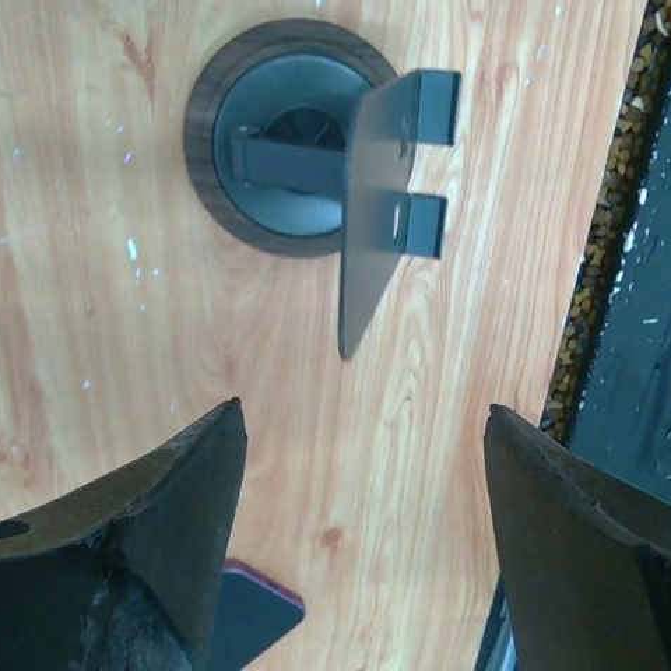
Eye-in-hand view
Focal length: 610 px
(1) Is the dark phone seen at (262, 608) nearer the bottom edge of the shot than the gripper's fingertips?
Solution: yes
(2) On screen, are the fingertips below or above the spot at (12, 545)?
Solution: above
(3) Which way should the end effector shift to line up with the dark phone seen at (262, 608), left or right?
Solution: left
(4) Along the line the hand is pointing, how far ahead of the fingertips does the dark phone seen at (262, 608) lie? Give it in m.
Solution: 0.021
